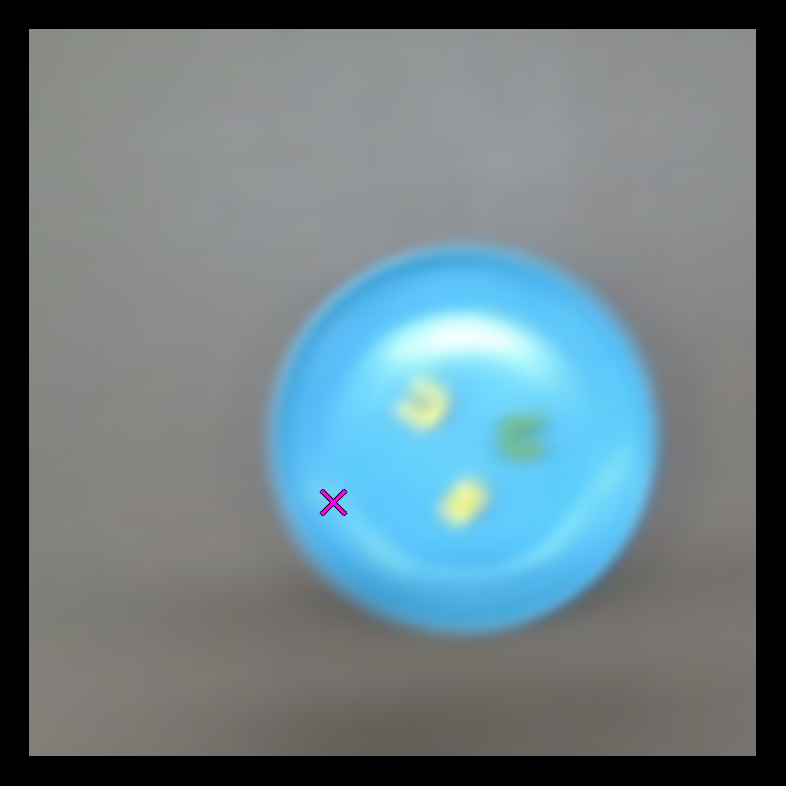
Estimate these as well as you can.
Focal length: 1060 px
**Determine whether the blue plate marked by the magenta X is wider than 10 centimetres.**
Yes

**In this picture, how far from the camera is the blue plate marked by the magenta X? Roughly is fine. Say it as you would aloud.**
Fifty-six centimetres

